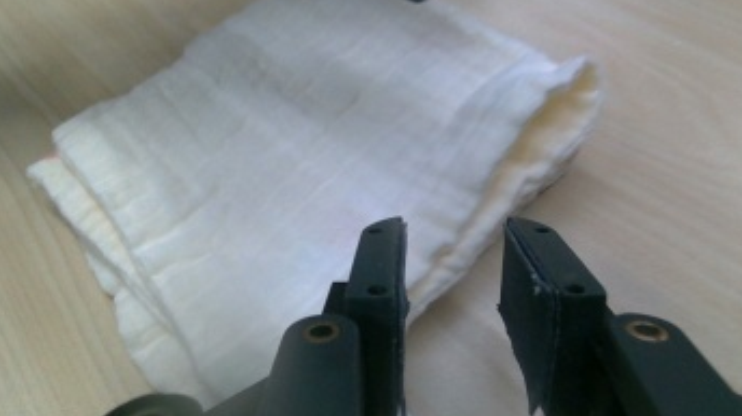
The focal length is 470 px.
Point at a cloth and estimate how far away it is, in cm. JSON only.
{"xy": [333, 117], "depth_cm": 15.3}
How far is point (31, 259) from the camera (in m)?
0.16
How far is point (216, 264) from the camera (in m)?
0.14
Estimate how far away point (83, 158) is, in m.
0.15
